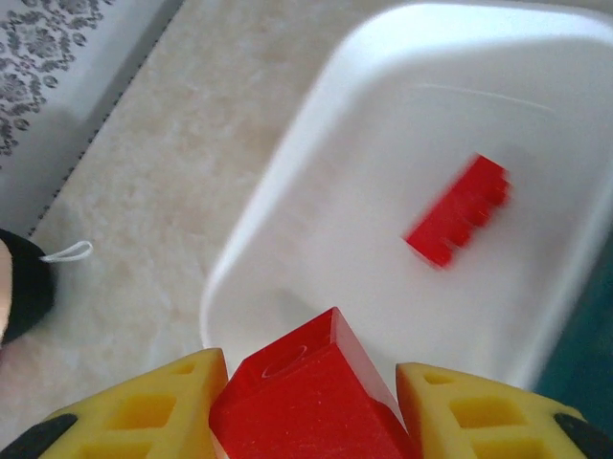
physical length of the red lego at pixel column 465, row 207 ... 0.063 meters
